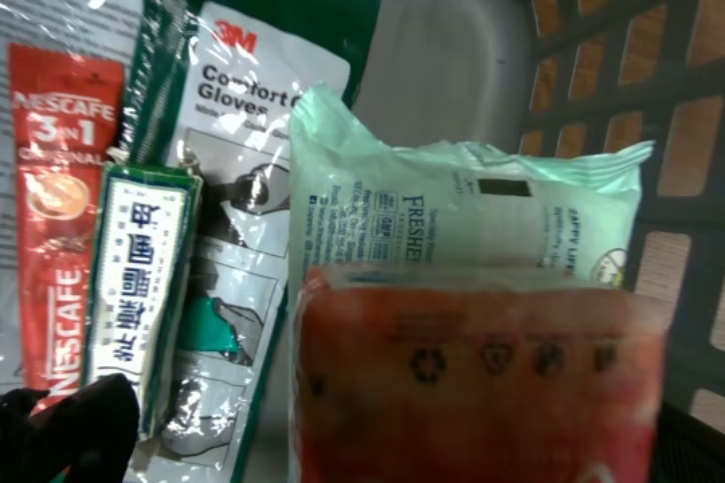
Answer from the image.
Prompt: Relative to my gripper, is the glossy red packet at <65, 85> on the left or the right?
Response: Left.

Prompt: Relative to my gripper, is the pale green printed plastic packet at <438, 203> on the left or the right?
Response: Right.

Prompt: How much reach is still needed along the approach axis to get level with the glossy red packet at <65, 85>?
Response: 9 cm.

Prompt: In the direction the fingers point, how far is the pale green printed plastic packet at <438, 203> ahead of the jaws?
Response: 1 cm.

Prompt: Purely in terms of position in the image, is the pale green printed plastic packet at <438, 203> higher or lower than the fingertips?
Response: Higher.

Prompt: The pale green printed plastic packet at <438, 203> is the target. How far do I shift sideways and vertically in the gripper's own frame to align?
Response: Right: 2 cm, up: 4 cm.

